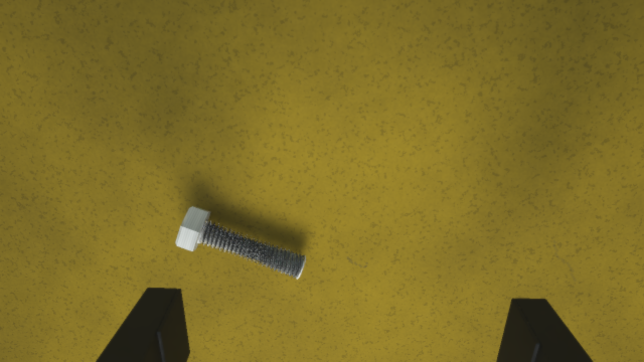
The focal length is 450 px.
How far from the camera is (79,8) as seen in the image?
11.9cm

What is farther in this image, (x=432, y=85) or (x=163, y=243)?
(x=163, y=243)

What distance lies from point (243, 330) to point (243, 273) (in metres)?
0.025

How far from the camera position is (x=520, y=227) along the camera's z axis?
0.139 meters

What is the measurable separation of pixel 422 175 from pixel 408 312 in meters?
0.051

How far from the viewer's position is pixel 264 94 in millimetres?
126

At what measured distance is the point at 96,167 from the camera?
5.43 inches

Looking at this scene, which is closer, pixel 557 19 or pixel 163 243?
pixel 557 19

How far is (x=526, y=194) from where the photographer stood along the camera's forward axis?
0.134 metres

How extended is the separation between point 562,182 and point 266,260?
9.1 centimetres

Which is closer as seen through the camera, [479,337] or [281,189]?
[281,189]

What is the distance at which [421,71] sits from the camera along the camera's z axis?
0.121 meters

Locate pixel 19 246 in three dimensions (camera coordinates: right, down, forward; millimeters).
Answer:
(-102, 22, 152)

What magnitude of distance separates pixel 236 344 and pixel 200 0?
0.385ft

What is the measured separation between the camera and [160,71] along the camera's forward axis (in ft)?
0.409

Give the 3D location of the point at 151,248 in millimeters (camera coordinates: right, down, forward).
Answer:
(-57, 23, 150)

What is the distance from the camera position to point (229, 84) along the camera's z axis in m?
0.125
